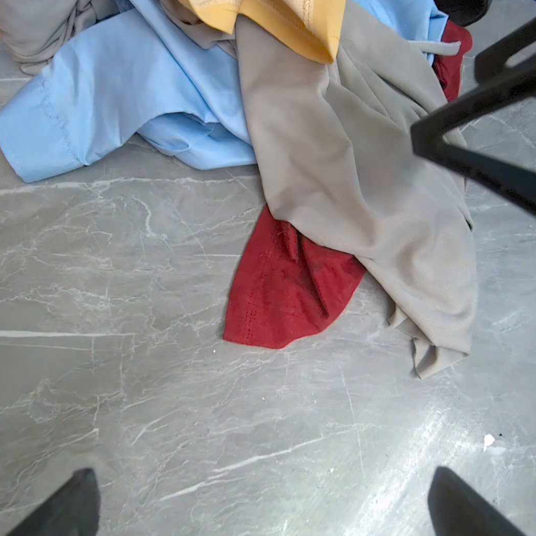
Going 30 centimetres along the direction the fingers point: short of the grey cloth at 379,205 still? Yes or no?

no

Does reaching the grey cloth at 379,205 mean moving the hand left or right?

right

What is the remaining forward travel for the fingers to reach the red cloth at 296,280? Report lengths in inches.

approx. 7.8 inches

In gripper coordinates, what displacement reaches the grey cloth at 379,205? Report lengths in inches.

right: 3.4 inches, up: 1.0 inches and forward: 7.7 inches

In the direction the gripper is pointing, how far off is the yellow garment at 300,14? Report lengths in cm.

approx. 21.4 centimetres

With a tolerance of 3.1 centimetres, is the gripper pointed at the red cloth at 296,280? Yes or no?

no

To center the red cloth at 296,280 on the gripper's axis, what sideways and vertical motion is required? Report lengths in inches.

right: 1.1 inches and down: 1.3 inches

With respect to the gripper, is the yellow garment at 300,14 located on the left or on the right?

right

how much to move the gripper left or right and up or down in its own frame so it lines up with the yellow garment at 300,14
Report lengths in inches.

right: 1.0 inches and up: 5.4 inches

